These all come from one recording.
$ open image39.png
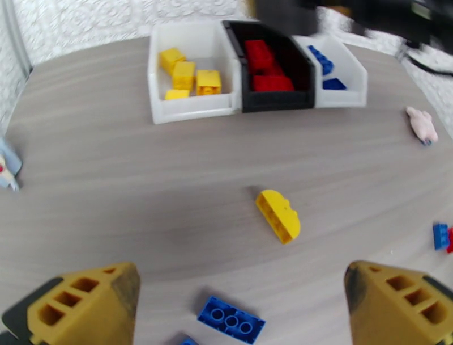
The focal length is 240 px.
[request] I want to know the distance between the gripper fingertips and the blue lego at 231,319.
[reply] 156 mm
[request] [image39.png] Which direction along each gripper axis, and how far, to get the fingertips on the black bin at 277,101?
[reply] 57 mm right, 13 mm up and 279 mm forward
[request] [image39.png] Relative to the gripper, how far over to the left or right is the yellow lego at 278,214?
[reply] 43 mm right
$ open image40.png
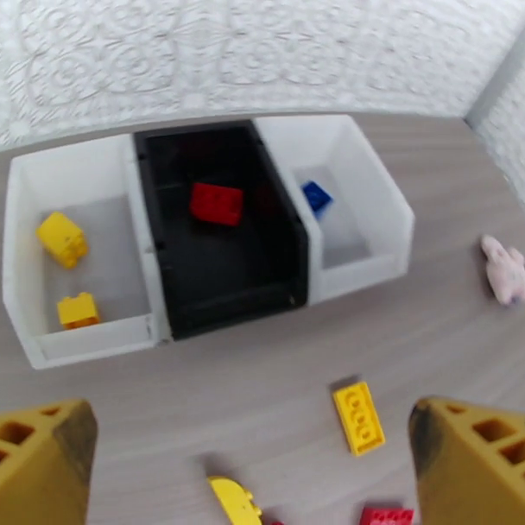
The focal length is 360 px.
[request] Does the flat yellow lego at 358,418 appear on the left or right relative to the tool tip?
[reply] right
